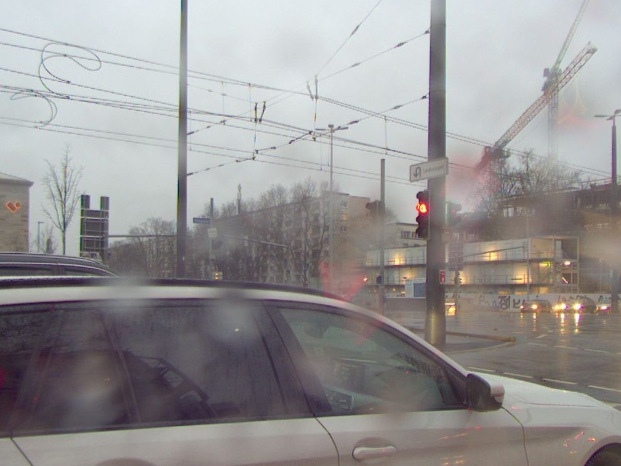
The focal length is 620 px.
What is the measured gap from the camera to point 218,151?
2320 centimetres

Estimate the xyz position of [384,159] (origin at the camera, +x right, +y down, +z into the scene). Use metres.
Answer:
(1.76, -1.70, 15.53)

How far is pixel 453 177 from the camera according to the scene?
1507 centimetres

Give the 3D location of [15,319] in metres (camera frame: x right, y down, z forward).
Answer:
(-0.92, 0.26, 1.84)

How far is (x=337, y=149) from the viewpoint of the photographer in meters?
15.4

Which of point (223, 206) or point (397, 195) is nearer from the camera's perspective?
point (397, 195)

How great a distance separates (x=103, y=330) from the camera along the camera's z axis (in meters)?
2.04

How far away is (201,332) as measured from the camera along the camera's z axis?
2.27 m

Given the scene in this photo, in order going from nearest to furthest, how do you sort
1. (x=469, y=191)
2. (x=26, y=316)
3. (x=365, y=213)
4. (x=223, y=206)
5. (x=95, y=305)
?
(x=26, y=316)
(x=95, y=305)
(x=469, y=191)
(x=365, y=213)
(x=223, y=206)

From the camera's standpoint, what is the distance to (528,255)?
255ft

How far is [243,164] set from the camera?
918 inches

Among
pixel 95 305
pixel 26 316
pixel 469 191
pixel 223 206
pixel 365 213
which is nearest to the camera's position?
pixel 26 316

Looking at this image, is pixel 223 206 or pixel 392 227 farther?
pixel 223 206

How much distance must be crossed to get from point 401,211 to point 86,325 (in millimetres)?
13976

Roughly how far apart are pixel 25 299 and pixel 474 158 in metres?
14.0

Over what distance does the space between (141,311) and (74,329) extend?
0.25 meters

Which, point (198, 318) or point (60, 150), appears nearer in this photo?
point (198, 318)

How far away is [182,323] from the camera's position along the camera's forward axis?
2.26 metres

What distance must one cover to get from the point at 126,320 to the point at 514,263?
80.9 meters

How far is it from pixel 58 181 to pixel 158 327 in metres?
21.7

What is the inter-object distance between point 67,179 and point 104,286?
20916 millimetres

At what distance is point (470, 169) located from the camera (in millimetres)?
14958

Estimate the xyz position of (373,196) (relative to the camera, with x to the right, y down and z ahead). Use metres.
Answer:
(1.62, -0.91, 16.66)
